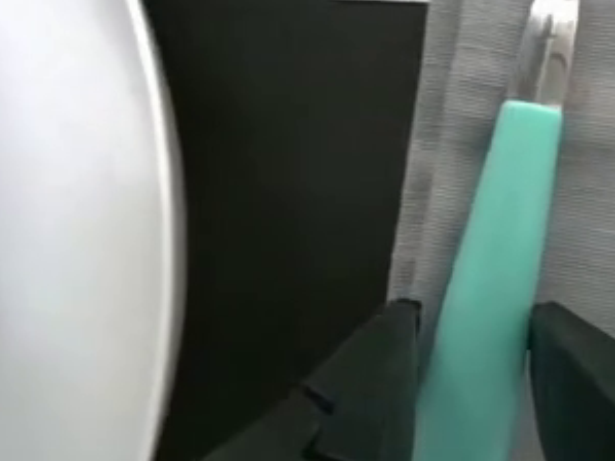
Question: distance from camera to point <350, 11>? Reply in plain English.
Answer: In this image, the depth of point <350, 11> is roughly 13.2 cm.

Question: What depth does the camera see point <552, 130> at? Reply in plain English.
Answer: Looking through the camera, point <552, 130> is about 10.8 cm away.

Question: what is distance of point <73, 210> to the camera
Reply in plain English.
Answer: Point <73, 210> appears at a camera distance of 14.1 cm.

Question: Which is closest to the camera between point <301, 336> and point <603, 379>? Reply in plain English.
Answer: Weighing point <301, 336> against point <603, 379> for camera distance, the nearer is point <603, 379>.

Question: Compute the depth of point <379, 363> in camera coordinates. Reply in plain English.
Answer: From the lens, point <379, 363> is about 8.1 cm away.

